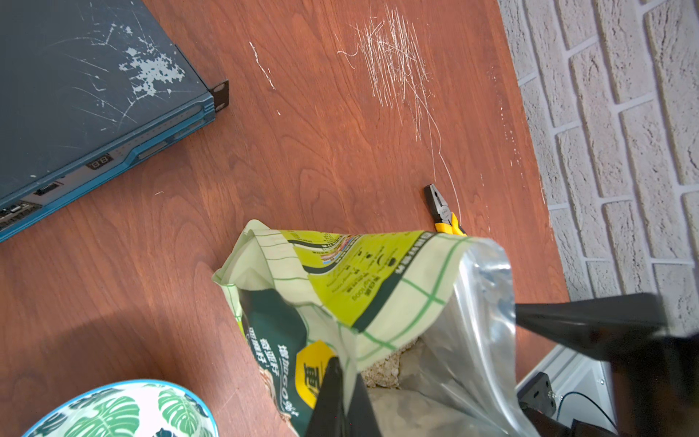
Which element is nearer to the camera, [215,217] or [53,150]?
[53,150]

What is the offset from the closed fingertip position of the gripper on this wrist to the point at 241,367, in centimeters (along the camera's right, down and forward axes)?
(-10.4, 8.3, 15.1)

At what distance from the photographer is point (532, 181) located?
19.69 inches

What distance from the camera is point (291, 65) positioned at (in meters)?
0.291

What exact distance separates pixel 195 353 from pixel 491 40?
654mm

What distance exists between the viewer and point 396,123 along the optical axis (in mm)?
353

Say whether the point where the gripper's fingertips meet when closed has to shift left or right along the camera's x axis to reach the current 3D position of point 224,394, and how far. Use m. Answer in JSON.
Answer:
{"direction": "left", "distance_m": 0.117}

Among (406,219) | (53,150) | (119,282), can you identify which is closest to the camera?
(53,150)

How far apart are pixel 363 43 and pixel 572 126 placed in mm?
489

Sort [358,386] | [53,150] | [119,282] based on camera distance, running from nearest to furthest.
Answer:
[358,386], [53,150], [119,282]

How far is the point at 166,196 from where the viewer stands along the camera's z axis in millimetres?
230

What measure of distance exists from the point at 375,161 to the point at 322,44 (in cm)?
15.2

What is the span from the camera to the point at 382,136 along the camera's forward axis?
0.341m

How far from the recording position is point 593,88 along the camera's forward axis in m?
0.474

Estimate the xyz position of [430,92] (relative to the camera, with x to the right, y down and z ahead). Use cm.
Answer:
(13.6, -19.6, 38.6)

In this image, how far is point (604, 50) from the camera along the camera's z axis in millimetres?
449

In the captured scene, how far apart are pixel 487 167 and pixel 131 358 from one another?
21.02 inches

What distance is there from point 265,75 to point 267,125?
0.180 ft

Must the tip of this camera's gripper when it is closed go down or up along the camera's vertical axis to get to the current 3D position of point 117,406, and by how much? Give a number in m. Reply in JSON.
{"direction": "down", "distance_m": 0.084}

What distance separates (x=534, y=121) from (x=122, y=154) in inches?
29.20

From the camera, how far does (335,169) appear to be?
0.306 meters

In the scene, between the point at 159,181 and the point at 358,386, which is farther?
the point at 159,181

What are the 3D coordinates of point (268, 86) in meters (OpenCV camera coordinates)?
(-0.086, -0.147, 0.278)

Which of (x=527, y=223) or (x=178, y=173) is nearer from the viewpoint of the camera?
(x=178, y=173)

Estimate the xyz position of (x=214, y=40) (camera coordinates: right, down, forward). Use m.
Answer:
(-0.137, -0.182, 0.257)

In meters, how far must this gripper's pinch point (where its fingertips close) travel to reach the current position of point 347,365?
0.016

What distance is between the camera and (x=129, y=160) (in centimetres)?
20.8
